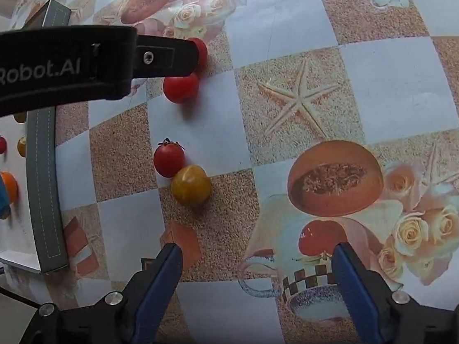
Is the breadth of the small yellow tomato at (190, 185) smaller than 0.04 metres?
yes
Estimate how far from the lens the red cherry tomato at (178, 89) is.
approximately 0.135 metres
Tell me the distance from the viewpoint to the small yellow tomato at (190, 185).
approximately 0.134 metres
